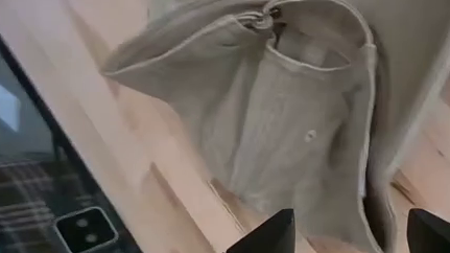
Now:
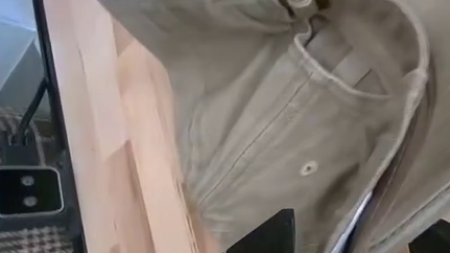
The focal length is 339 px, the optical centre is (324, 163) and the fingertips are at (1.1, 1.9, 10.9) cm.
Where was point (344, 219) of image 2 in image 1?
[361, 157]
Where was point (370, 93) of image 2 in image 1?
[336, 67]
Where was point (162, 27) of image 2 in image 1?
[162, 78]
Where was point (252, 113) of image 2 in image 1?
[255, 110]
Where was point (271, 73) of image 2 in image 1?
[259, 76]
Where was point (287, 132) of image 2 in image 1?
[285, 115]
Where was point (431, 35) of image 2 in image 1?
[366, 14]
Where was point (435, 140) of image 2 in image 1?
[397, 83]
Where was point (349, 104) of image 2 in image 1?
[323, 79]
